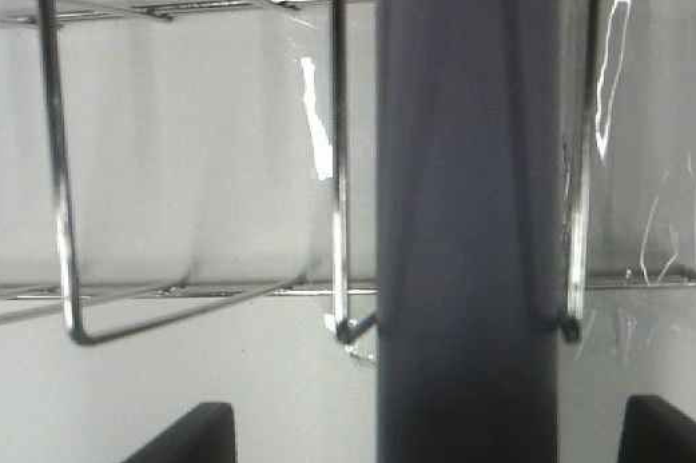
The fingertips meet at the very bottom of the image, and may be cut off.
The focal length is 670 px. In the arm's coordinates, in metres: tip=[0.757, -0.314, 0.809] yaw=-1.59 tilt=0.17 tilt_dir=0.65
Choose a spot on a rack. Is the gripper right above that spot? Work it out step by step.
Rack: pixel (68, 296)
Going straight down, the gripper lands at: (446, 317)
Gap right in the picture ~ -0.120 m
Gap up in the picture ~ 0.001 m
Picture right, in the arm's axes = (cos(yaw), sin(yaw)) = (cos(-1.59), sin(-1.59)) = (-0.019, -1.000)
Picture up, in the arm's axes = (-sin(yaw), cos(yaw)) = (1.000, -0.019)
Move = gap right * picture right + gap up * picture up = -0.120 * (-0.019, -1.000) + 0.001 * (1.000, -0.019) = (0.003, 0.120) m
Target = tip + move = (0.757, -0.314) + (0.003, 0.120) = (0.760, -0.194) m
Distance to move = sqrt(0.003**2 + 0.120**2) = 0.120 m
Lined up (within 0.02 m)? 0.120 >= 0.02, so no
